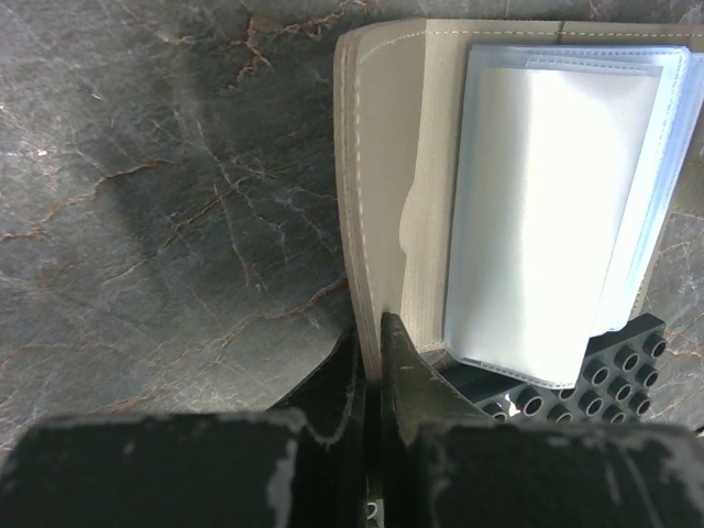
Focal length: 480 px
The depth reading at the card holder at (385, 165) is 4.6 inches.
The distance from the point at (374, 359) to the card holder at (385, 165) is 1.9 inches.
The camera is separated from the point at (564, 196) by 4.9 inches.
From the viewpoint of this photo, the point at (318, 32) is 4.4 inches away.
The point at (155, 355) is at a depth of 5.2 inches.
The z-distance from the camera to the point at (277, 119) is 4.6 inches.
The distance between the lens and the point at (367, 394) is 3.6 inches.
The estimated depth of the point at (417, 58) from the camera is 4.6 inches.
